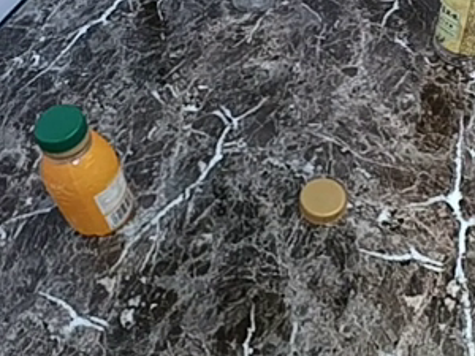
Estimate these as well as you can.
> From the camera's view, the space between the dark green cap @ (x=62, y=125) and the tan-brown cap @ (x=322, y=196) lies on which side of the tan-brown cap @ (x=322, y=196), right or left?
left
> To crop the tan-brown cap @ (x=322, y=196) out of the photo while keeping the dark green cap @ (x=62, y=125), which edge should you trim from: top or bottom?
bottom
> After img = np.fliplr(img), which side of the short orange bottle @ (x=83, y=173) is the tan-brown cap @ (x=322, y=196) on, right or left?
left
